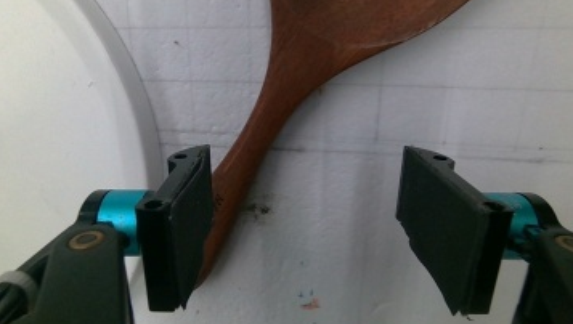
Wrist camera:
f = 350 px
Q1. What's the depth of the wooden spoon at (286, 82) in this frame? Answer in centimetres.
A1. Roughly 11.6cm.

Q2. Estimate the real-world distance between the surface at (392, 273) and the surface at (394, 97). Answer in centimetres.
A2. Roughly 7.3cm.

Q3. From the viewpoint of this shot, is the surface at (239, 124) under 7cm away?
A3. No.

